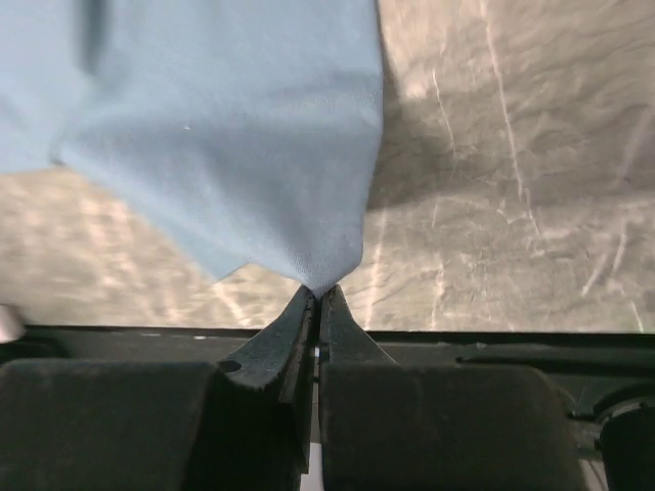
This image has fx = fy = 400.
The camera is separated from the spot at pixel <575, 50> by 14 centimetres.
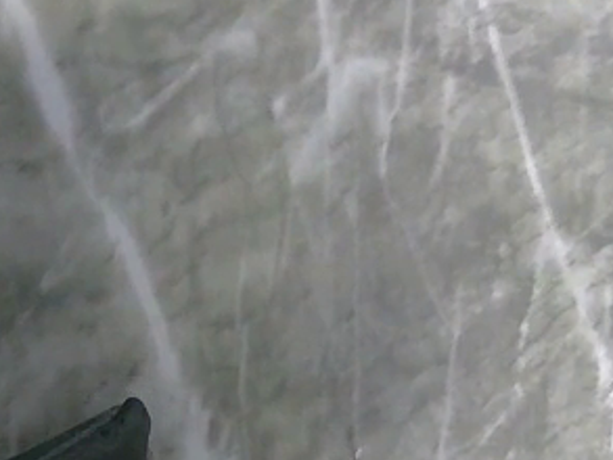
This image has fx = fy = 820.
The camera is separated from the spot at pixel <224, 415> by 17 centimetres.
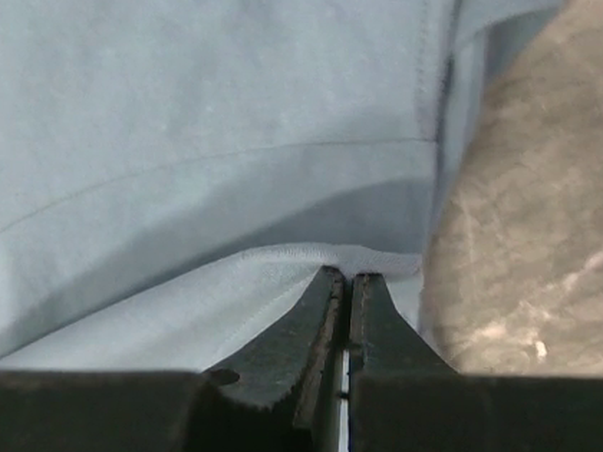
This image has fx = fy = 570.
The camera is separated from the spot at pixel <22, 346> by 26 centimetres.
